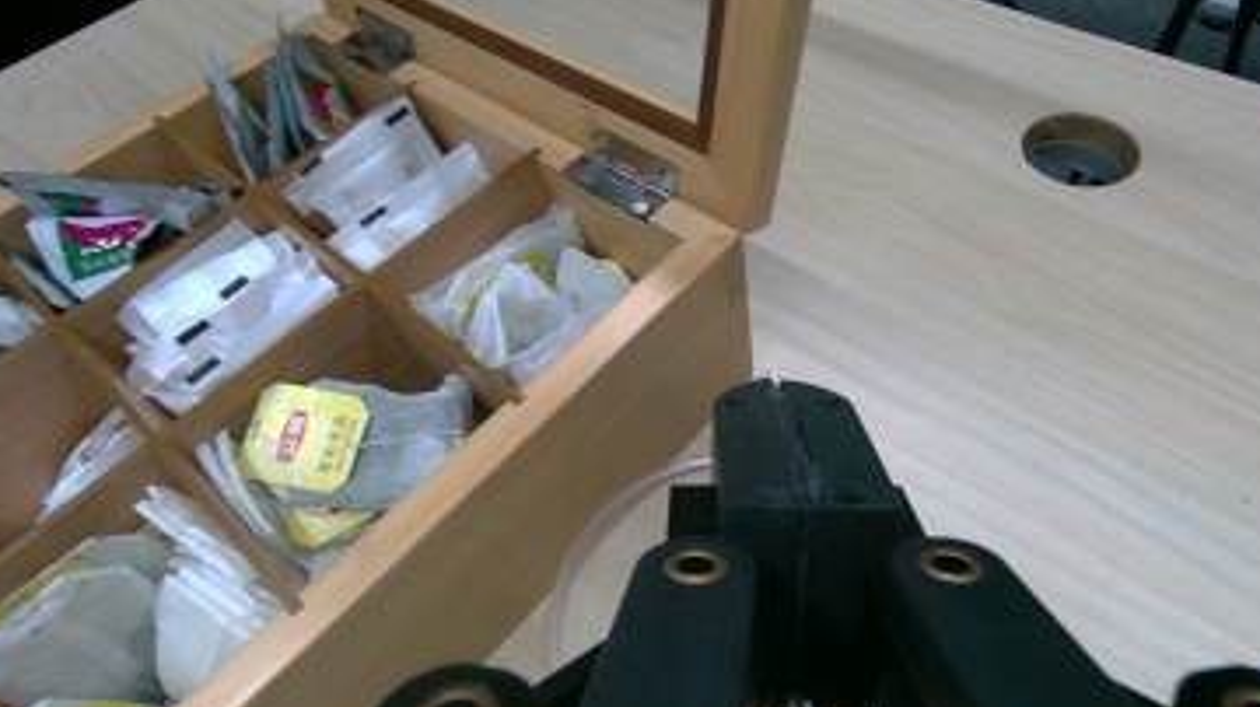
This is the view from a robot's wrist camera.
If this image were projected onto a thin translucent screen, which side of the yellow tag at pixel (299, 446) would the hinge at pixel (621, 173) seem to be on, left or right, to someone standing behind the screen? Left
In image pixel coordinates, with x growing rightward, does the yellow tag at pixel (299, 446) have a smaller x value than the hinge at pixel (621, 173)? Yes
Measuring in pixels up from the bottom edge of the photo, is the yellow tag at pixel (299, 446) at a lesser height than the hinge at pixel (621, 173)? Yes
